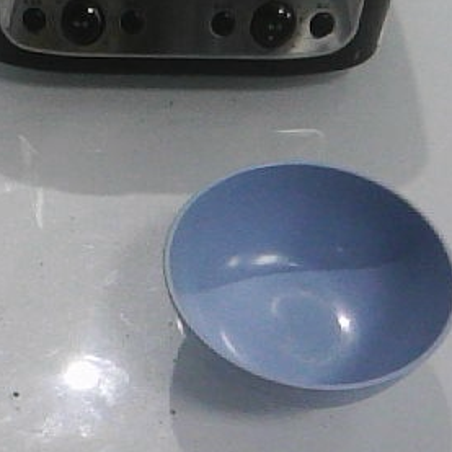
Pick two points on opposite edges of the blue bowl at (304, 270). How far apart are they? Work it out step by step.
Real size ≈ 13.2 cm
Opposite edges: (181, 212), (440, 341)
Size in the image = √((440 - 181)² + (341 - 212)²) = 289 px
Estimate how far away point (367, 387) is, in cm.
33.8
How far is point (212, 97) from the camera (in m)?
0.53
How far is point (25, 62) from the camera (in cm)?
52.2
